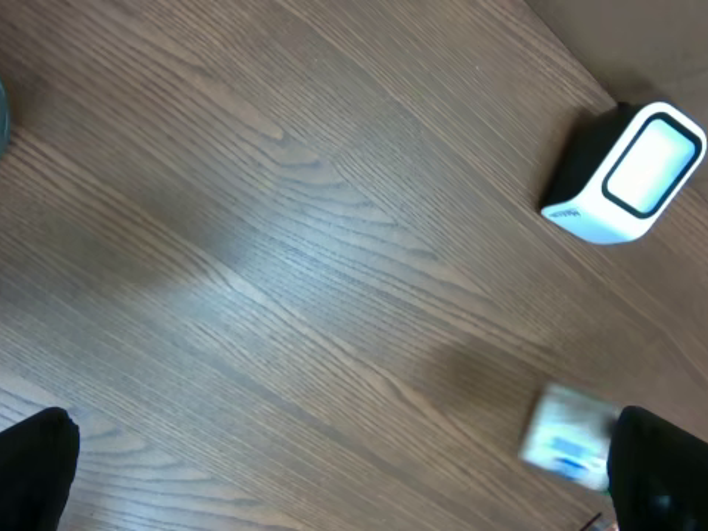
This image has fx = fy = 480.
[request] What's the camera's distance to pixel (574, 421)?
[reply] Pixel (574, 421) sits about 399 millimetres away.
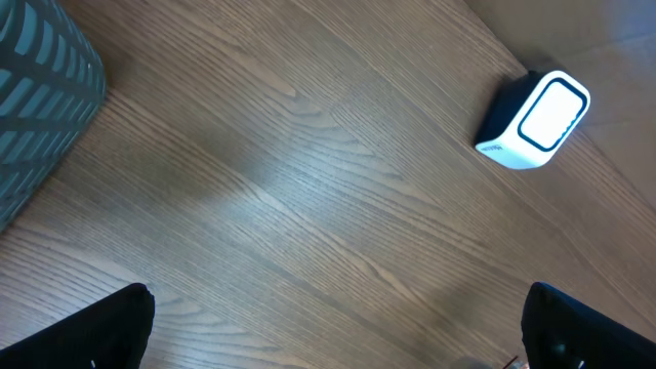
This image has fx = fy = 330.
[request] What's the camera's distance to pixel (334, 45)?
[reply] Pixel (334, 45) sits about 422 millimetres away.
